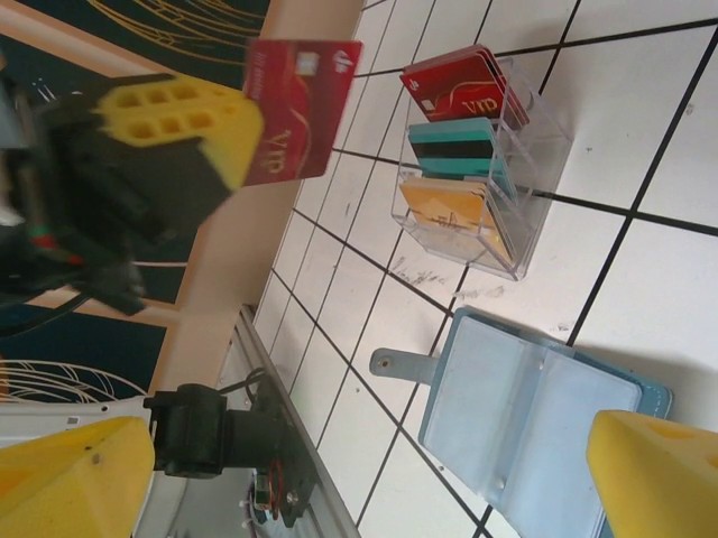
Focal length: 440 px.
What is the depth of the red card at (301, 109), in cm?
21.5
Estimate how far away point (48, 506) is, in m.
0.064
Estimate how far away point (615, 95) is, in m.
0.253
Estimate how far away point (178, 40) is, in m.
0.615
